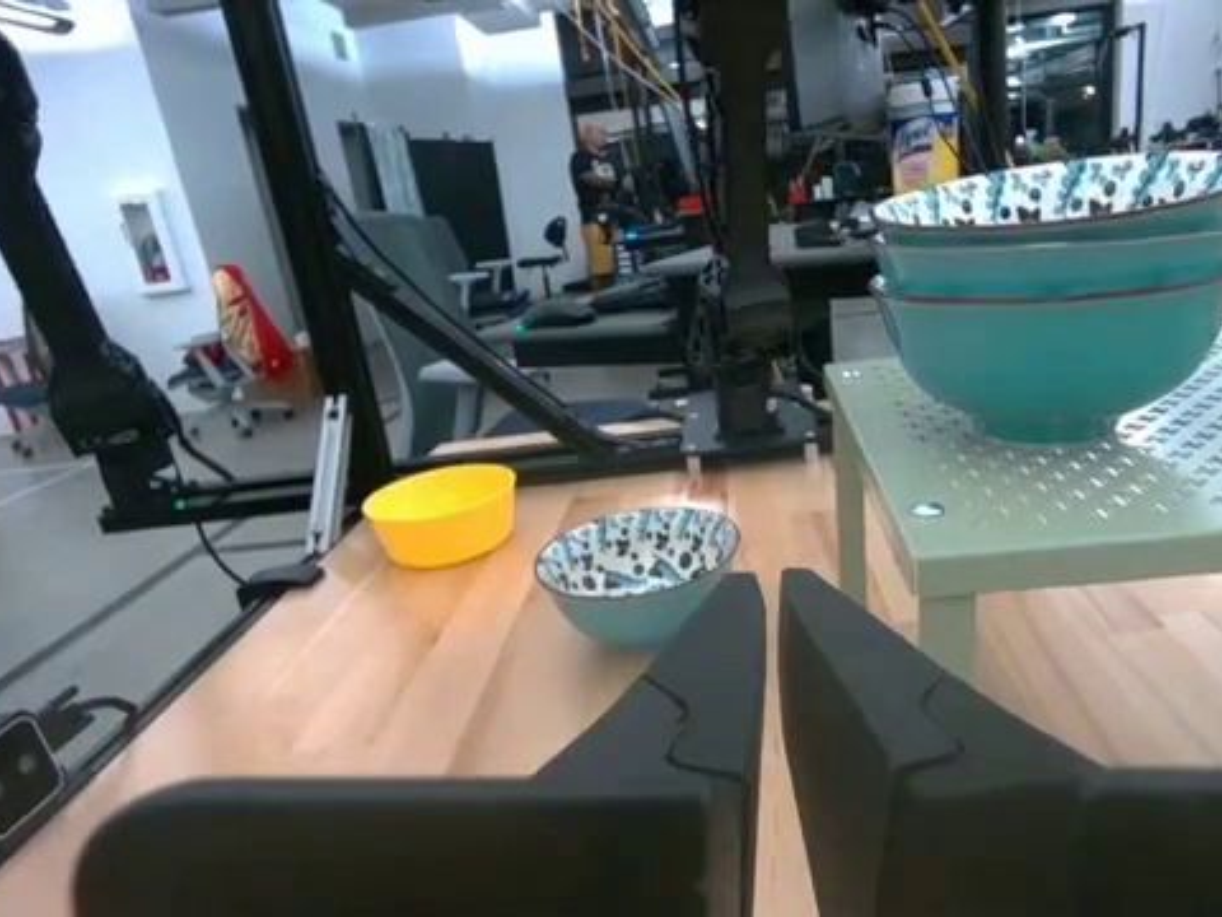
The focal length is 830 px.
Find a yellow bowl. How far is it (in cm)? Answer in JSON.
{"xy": [441, 513], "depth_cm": 60.9}
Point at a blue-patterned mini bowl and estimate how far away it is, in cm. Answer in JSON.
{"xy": [1047, 268], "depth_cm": 22.8}
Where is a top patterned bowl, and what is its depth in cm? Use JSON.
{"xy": [1093, 187], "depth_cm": 30.1}
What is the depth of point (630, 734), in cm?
6.3
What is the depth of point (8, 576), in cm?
305.1
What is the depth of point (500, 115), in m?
5.440
